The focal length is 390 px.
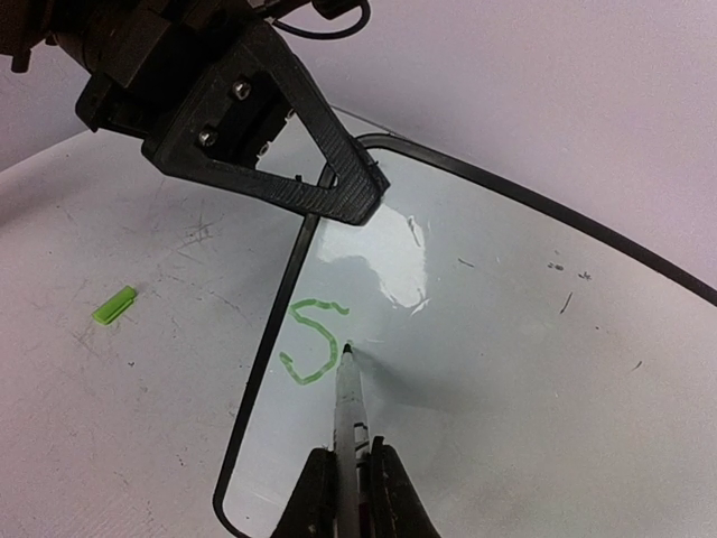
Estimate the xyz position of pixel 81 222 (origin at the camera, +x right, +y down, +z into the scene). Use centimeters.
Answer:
(-29.2, -5.3, 34.8)

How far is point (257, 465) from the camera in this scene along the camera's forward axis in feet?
0.52

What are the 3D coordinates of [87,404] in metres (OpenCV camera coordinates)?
(-0.188, 0.095, 0.222)

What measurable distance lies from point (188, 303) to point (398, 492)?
0.28 m

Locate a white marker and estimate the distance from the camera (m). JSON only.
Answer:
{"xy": [350, 409], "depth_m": 0.106}

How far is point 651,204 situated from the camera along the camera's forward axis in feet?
1.40

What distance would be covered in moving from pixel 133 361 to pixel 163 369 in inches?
0.99

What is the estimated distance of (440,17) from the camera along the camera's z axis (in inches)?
18.52

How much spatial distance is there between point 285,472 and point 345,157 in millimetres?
135

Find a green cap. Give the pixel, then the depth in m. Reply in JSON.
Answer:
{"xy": [113, 305], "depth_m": 0.277}

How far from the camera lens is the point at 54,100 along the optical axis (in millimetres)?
425

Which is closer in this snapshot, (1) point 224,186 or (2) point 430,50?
(1) point 224,186

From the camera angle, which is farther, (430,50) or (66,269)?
(430,50)

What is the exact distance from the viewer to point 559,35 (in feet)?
1.28

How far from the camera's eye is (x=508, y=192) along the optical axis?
0.403 ft

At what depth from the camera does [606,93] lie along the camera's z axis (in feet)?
1.29

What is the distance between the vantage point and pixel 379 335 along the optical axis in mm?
141

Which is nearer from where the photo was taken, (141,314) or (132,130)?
(132,130)

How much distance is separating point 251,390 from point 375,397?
0.05m
